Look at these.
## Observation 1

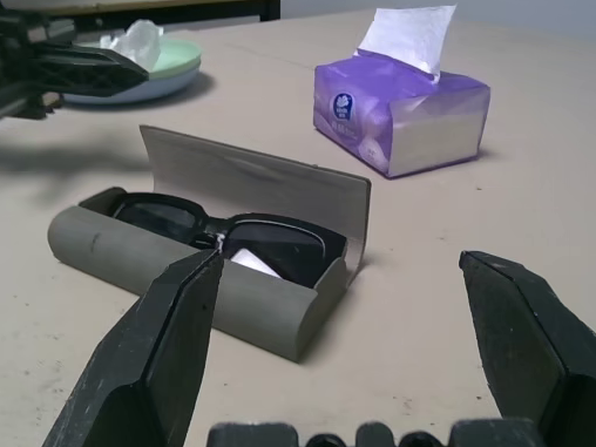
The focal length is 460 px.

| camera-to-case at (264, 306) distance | 20 cm |
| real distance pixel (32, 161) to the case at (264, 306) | 26 cm |
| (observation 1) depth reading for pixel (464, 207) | 33 cm |
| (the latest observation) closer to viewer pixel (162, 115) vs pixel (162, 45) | pixel (162, 115) |
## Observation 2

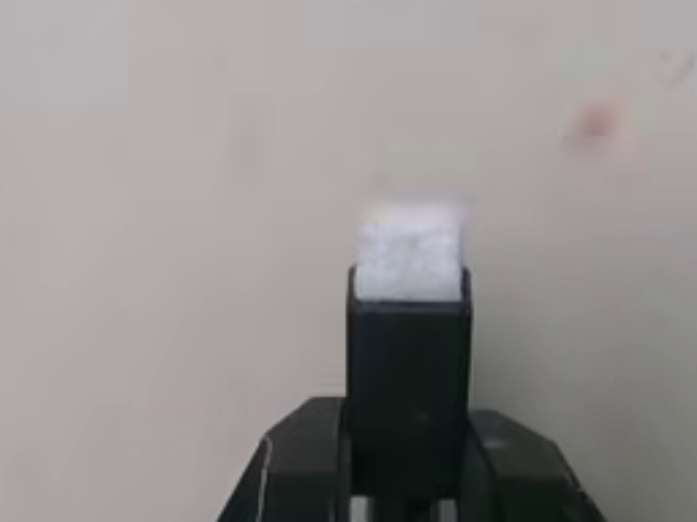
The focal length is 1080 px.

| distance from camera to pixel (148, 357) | 17 cm |
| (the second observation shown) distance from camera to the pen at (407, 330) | 12 cm |
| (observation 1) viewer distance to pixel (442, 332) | 22 cm |
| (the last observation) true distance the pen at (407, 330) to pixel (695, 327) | 8 cm |
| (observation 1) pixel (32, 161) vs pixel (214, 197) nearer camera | pixel (214, 197) |
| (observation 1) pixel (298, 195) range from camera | 28 cm |
